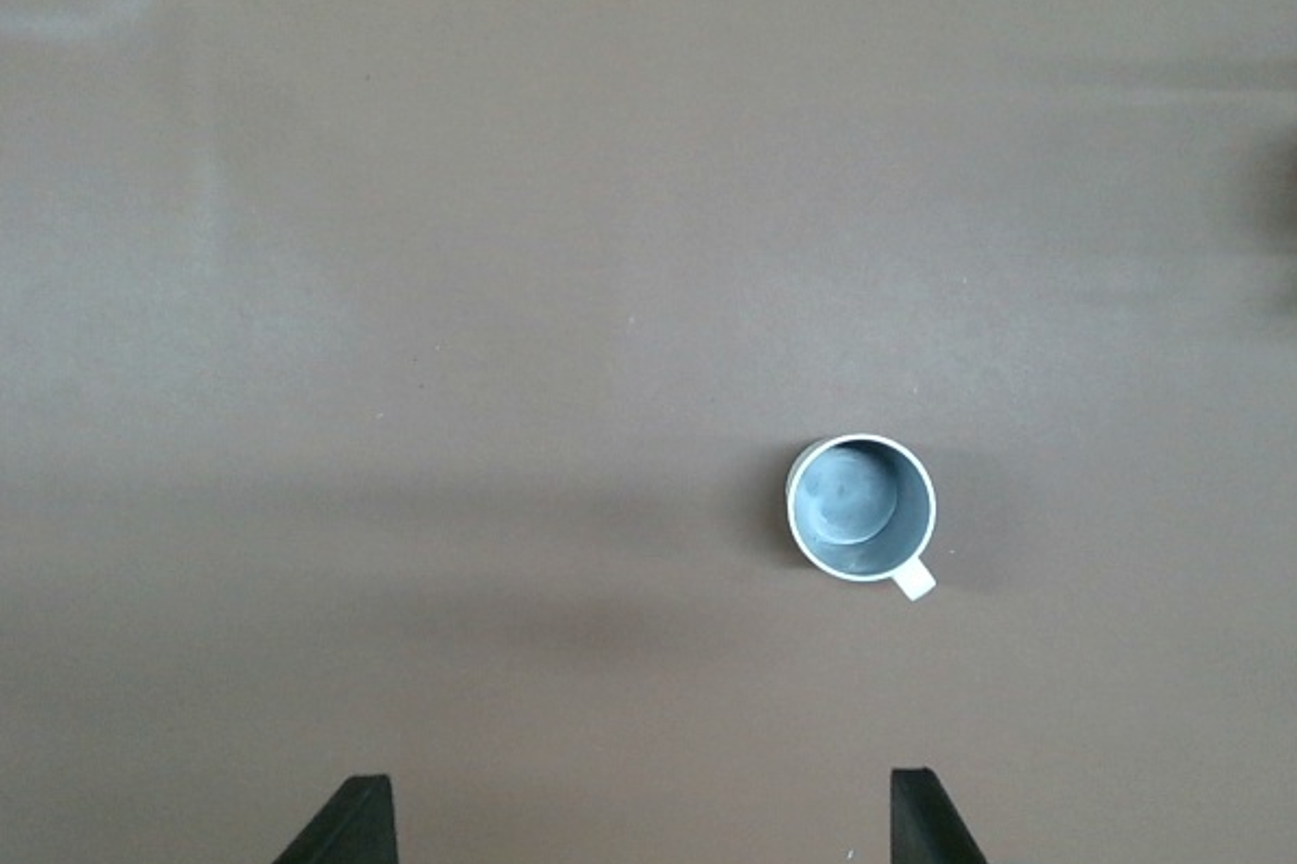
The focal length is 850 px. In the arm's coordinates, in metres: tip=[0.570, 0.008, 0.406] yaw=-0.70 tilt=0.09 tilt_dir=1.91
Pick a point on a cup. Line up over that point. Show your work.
Cup: pixel (862, 508)
Where the gripper would land: (728, 521)
Gap right in the picture ≈ 0.092 m
Gap up in the picture ≈ 0.009 m
Picture right, in the arm's axes = (cos(yaw), sin(yaw)) = (cos(-0.70), sin(-0.70)) = (0.765, -0.644)
Picture up, in the arm's axes = (-sin(yaw), cos(yaw)) = (0.644, 0.765)
Move = gap right * picture right + gap up * picture up = 0.092 * (0.765, -0.644) + 0.009 * (0.644, 0.765) = (0.076, -0.052) m
New position = tip + move = (0.570, 0.008) + (0.076, -0.052) = (0.646, -0.044) m
Length of the move = sqrt(0.076^2 + (-0.052)^2) = 0.092 m
Lined up before moving (within 0.02 m)? 0.092 >= 0.02, so no
